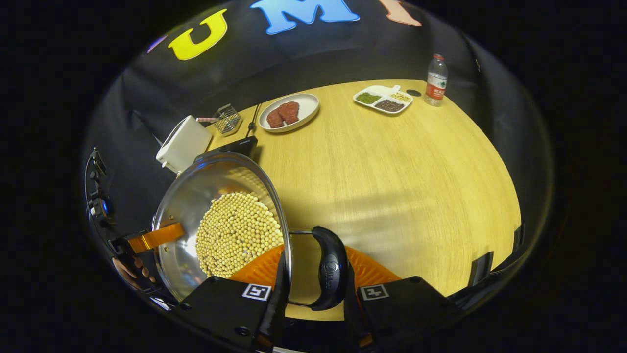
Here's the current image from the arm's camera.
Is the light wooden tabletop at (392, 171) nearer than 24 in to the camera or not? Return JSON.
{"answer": true}

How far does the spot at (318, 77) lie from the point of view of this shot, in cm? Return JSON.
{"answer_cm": 51}

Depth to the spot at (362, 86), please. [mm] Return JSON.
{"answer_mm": 487}

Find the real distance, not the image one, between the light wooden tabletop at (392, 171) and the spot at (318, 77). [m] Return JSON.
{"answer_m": 0.53}

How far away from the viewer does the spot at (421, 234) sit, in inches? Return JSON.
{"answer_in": 8}

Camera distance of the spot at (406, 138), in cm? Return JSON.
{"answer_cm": 30}

